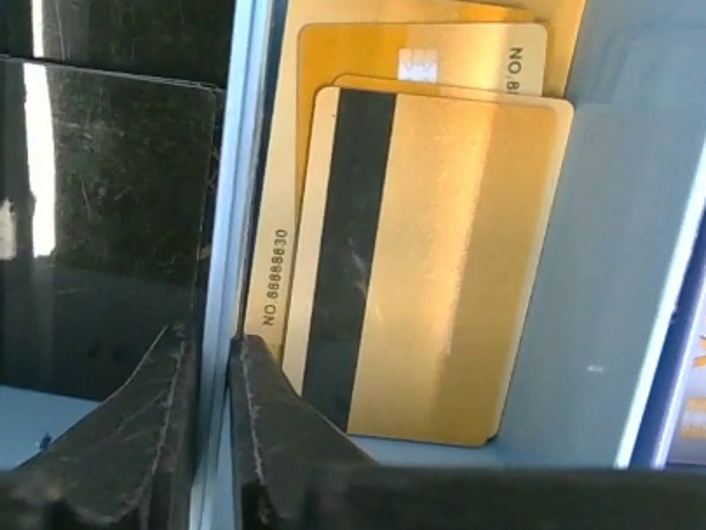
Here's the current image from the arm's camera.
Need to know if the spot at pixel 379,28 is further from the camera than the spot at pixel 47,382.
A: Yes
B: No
B
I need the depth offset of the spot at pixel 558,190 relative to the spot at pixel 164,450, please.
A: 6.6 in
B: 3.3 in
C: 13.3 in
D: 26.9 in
B
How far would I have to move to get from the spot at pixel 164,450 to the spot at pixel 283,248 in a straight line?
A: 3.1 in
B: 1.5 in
A
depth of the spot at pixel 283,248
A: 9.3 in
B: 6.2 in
B
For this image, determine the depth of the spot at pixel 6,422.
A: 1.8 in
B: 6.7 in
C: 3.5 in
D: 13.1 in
B
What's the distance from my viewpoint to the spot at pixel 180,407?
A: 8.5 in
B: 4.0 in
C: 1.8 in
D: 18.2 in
B
